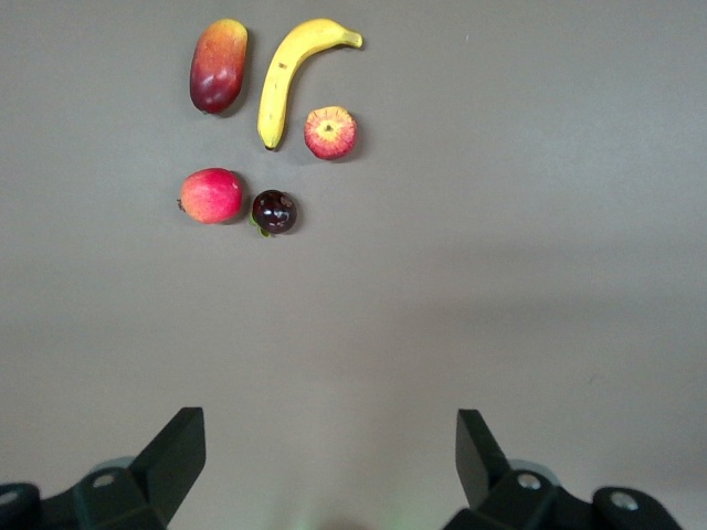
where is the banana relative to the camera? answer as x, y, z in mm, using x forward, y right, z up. (552, -54, 303)
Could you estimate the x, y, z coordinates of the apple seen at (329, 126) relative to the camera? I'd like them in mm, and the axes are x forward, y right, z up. (540, -35, 181)
